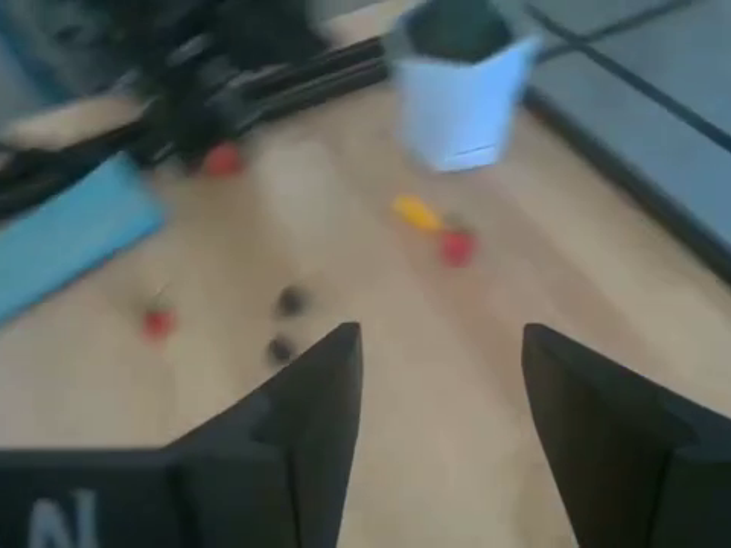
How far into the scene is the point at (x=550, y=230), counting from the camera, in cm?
Approximately 49 centimeters.
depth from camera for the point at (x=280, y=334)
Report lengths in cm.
Approximately 46 centimeters.
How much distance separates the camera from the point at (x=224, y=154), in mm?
Approximately 576 millimeters.
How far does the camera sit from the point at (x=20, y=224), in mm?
Approximately 551 millimeters.
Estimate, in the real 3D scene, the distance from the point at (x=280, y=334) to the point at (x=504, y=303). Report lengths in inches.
Approximately 8 inches.
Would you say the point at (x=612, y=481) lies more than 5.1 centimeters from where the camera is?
Yes.
